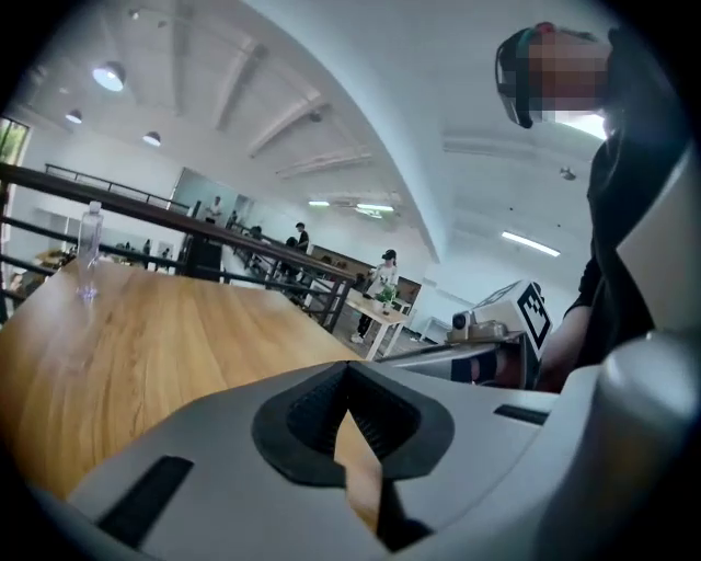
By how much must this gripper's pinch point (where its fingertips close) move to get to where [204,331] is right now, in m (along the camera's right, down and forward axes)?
(-0.370, 0.077, 0.218)

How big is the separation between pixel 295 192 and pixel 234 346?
5547 millimetres

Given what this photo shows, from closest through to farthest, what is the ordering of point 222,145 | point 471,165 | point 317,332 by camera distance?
point 317,332 < point 471,165 < point 222,145

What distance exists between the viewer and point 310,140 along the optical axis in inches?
104.76

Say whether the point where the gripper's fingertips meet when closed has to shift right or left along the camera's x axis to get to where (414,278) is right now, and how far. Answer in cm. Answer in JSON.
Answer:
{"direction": "right", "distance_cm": 162.7}

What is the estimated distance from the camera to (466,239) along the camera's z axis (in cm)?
351.0

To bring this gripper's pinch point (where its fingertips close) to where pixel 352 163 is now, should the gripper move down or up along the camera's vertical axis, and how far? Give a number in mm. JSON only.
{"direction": "up", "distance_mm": 2365}

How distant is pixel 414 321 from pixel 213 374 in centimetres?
411.7

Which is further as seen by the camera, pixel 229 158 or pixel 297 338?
pixel 229 158

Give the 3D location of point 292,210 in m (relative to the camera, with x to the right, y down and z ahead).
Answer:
(-1.834, -2.279, 5.090)

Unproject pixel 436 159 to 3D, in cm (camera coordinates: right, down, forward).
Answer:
(114.0, -156.3, 171.7)

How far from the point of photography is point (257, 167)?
146.08 inches

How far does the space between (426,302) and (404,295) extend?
564mm

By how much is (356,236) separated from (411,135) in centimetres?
341.9

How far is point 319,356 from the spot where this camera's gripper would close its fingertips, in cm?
40.9

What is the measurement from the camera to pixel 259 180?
3.95 metres

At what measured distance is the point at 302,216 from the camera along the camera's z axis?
16.549 ft

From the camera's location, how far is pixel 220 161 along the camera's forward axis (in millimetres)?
2979

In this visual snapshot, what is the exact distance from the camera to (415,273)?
392.9 cm

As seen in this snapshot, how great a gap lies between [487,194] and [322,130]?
303.0 centimetres

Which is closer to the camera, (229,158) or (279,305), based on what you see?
(279,305)

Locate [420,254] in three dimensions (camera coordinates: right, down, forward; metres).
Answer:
(1.790, -0.625, 3.923)

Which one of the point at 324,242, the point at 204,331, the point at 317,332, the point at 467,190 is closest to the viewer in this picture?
the point at 204,331

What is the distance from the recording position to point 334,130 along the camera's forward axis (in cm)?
223.9

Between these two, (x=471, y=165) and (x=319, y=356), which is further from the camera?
(x=471, y=165)

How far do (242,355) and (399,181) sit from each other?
1.80 metres

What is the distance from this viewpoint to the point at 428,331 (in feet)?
11.94
